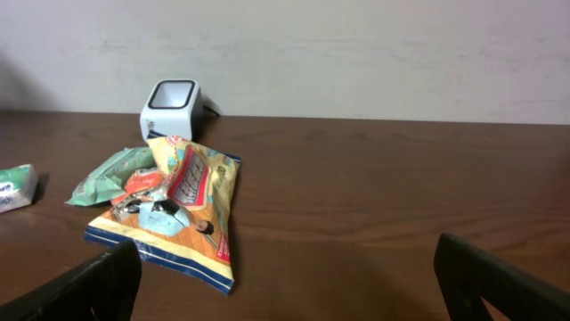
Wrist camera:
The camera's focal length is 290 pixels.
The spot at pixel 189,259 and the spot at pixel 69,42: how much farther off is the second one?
Approx. 315 mm
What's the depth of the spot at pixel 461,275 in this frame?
Approx. 81 mm
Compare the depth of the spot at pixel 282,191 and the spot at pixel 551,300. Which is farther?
The spot at pixel 282,191
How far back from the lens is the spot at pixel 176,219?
Approx. 261 mm
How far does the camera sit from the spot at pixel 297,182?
Approx. 406 mm
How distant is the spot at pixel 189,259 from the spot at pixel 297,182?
Approx. 191 mm
